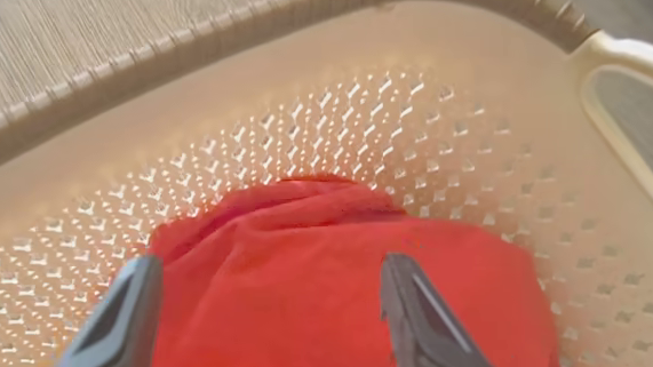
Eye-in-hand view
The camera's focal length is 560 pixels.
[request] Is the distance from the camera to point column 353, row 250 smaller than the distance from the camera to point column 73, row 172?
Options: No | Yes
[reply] No
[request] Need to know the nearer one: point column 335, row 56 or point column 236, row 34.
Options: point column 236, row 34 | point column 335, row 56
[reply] point column 236, row 34
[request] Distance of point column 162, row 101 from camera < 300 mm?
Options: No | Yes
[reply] Yes
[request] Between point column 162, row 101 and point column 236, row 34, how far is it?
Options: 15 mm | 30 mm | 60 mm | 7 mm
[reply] 30 mm
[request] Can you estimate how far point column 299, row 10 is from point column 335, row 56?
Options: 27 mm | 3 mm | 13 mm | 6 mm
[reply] 27 mm
